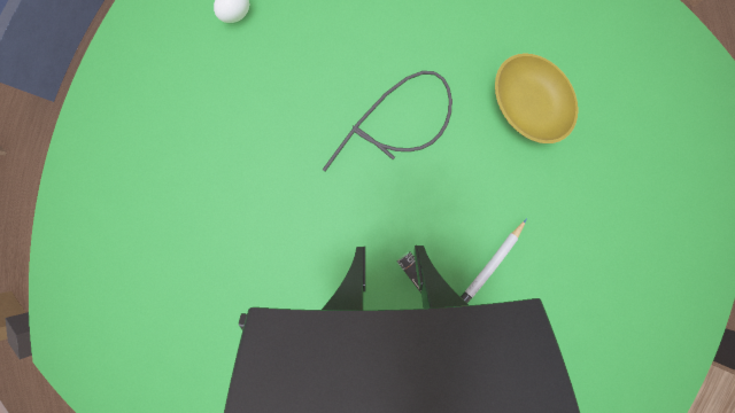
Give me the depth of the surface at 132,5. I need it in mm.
Somewhere near 293 mm.
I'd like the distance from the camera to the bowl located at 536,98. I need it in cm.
Depth: 25.8 cm.
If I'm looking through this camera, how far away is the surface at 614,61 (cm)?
25.8 cm from the camera.
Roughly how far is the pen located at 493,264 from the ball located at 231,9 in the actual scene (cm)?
It's about 35.5 cm.
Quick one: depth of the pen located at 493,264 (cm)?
Depth: 25.0 cm.
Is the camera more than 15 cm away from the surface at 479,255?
yes
